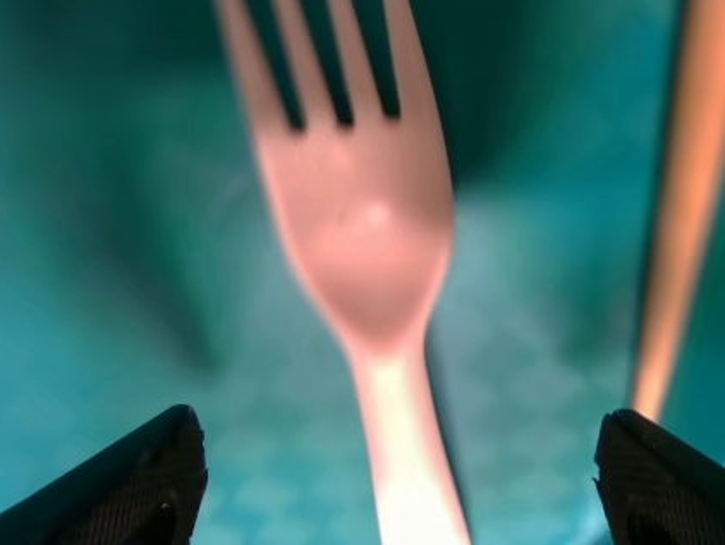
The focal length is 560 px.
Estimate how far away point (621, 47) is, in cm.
7.3
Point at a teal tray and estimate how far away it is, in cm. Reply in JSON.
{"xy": [79, 298], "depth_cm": 9.3}
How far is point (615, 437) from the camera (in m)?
0.089
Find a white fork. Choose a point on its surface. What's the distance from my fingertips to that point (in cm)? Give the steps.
Where the fingertips would meet: at (399, 437), depth ~ 9.5 cm
White fork: at (358, 183), depth ~ 8.1 cm
Ahead = object depth - fingertip depth = 8.1 - 9.5 = -1.4 cm
Right of the fingertips ~ -0.6 cm
Down from the fingertips ~ -4.2 cm
Straight-line distance = sqrt(ahead**2 + right**2 + down**2) = sqrt((-1.4)**2 + (-0.6)**2 + (-4.2)**2) = 4.5 cm
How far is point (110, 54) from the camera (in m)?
0.073
